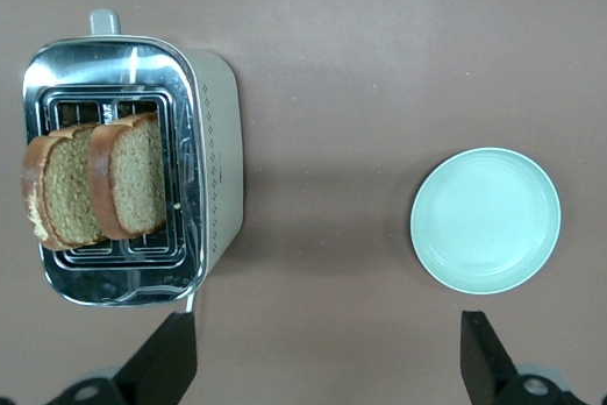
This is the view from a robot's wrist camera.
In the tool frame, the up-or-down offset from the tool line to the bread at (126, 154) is 4 cm up.
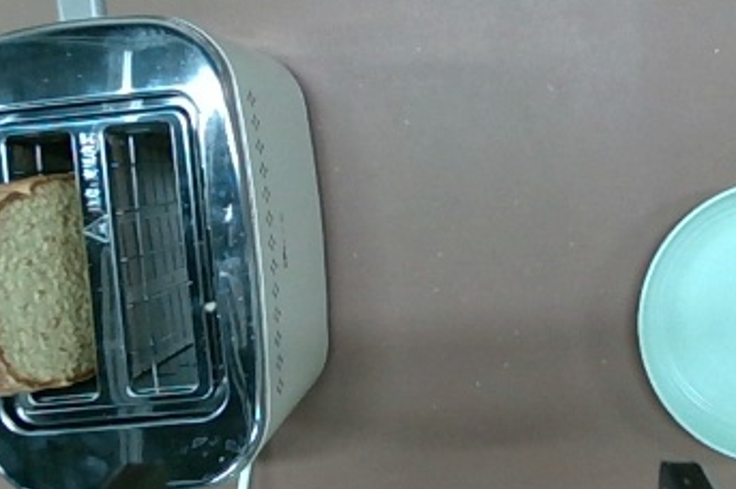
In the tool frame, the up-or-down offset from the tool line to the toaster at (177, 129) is 6 cm up.
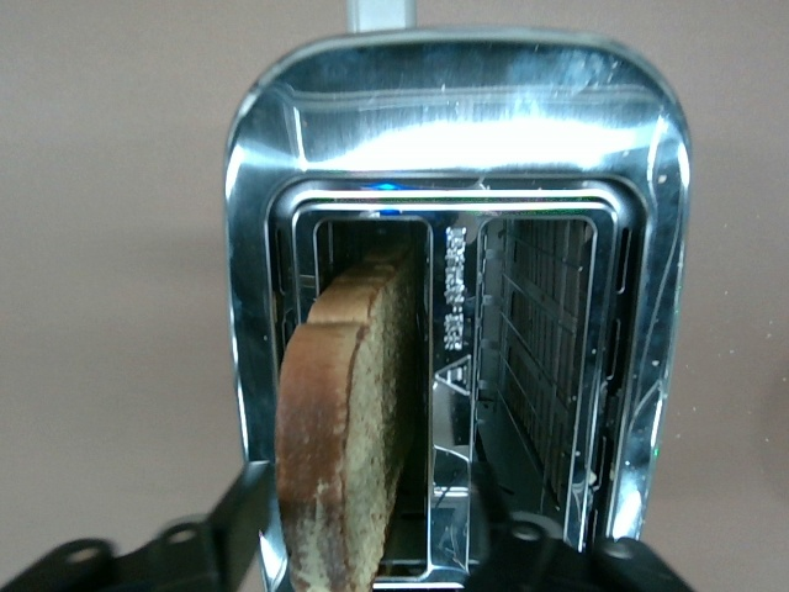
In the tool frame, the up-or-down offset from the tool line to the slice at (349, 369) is 5 cm up.
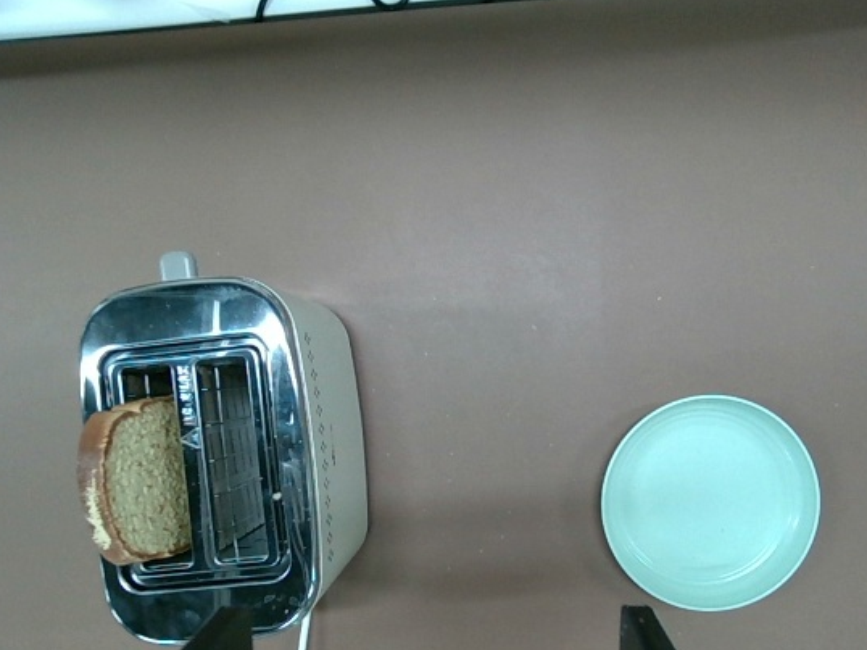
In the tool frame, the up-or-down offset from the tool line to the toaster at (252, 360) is 5 cm up.
